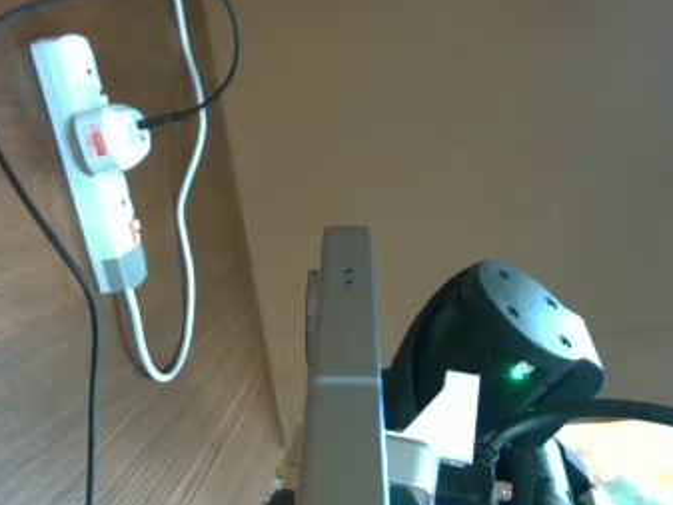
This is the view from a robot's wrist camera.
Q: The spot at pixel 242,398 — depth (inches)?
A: around 33.8 inches
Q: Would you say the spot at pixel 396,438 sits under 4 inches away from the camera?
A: no
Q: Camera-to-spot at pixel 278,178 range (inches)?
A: around 36.3 inches
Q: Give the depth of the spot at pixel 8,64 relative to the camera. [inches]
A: around 18.1 inches
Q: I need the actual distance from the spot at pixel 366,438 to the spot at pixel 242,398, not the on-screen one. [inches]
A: around 32.0 inches
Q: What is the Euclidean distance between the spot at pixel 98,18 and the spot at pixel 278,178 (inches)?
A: around 14.4 inches
